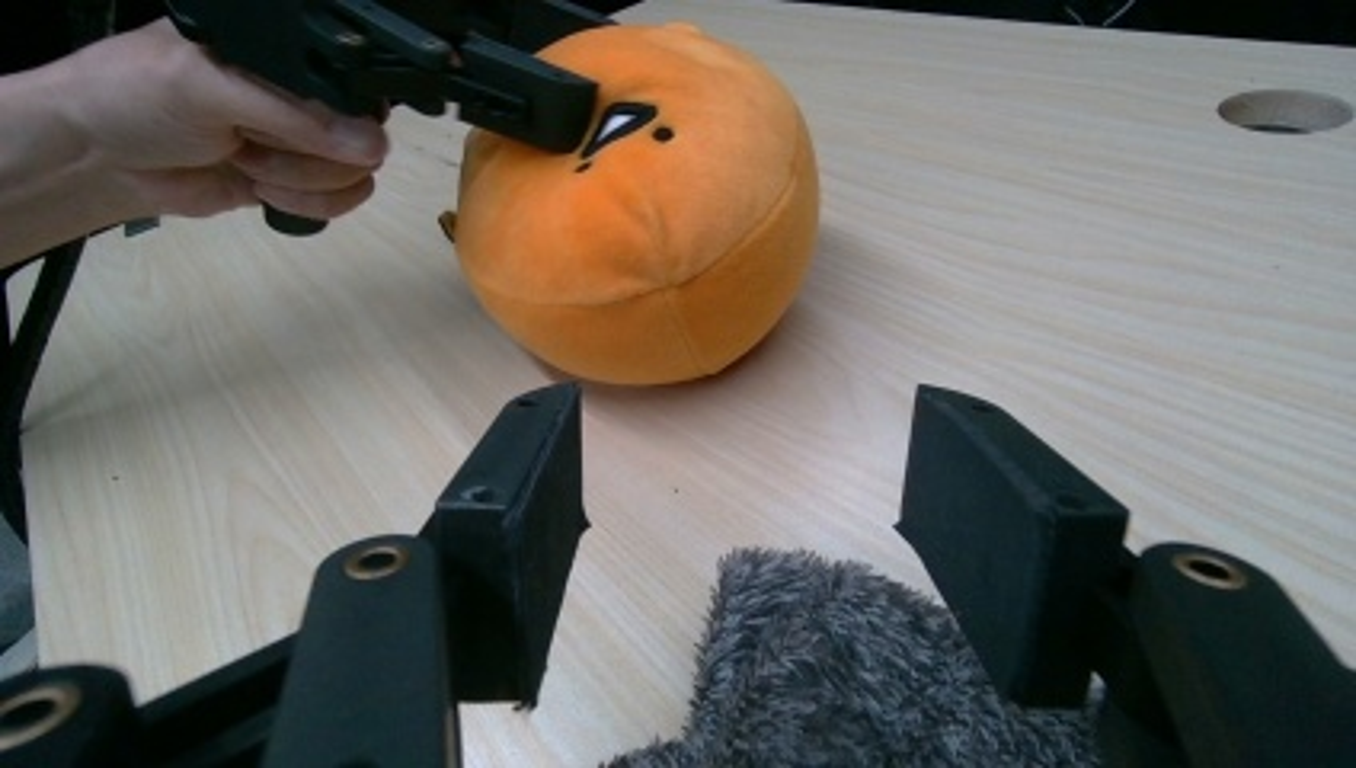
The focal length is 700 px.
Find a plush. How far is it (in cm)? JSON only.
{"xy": [634, 241], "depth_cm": 19.9}
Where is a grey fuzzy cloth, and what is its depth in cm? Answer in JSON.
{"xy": [839, 673], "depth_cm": 14.3}
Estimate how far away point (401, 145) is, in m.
0.513
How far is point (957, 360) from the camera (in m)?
0.240
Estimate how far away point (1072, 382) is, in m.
0.223
